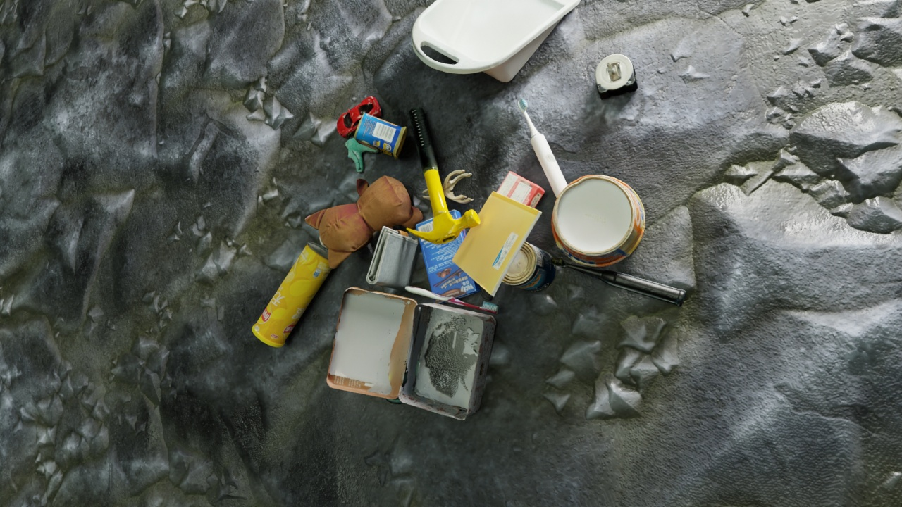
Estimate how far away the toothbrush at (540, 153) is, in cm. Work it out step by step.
Edges: (519, 100), (561, 191)
Actual span across the view ≈ 17.5 cm
Span in the image = sqrt((561 - 519)^2 + (191 - 100)^2) = 100 px
Focal length ≈ 650 px
Distance = focal length * actual span / span in the image = 650 * 17.5 / 100 = 113.8 cm
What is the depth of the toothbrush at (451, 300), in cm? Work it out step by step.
Edges: (404, 289), (498, 309)
Actual span across the view ≈ 16.7 cm
Span in the image = sqrt((498 - 404)^2 + (309 - 289)^2) = 96 px
Distance = focal length * actual span / span in the image = 650 * 16.7 / 96 = 113.1 cm
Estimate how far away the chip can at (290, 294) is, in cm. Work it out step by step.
Edges: (325, 248), (263, 342)
Actual span across the view ≈ 22.5 cm
Span in the image = sqrt((325 - 263)^2 + (342 - 248)^2) = 113 px
Distance = focal length * actual span / span in the image = 650 * 22.5 / 113 = 129.4 cm
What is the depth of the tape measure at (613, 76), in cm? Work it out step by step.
Edges: (595, 80), (634, 69)
Actual span across the view ≈ 6.8 cm
Span in the image = sqrt((634 - 595)^2 + (80 - 69)^2) = 41 px
Distance = focal length * actual span / span in the image = 650 * 6.8 / 41 = 107.8 cm
